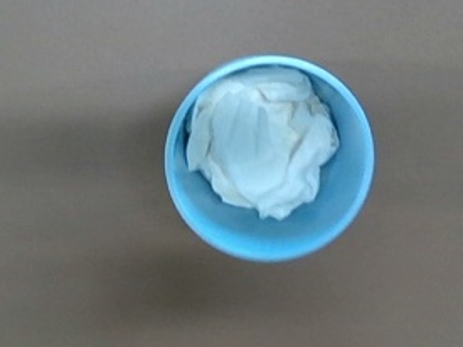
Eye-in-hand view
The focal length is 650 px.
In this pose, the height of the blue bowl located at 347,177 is 9.3 cm.
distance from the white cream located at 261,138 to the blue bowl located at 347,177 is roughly 4.4 cm
